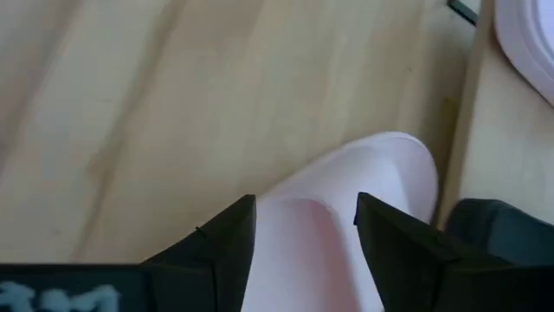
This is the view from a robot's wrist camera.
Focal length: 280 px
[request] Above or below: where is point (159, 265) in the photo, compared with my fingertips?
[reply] below
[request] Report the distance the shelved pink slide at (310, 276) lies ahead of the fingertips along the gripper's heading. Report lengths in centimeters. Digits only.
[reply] 4.5
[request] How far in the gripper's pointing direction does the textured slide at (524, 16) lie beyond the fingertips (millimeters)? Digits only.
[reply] 122
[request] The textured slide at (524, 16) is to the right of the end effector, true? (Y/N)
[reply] Y
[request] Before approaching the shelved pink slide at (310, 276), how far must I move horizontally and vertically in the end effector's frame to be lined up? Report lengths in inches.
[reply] 0.4 to the right, 3.0 down
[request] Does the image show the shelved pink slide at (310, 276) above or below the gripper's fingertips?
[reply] below
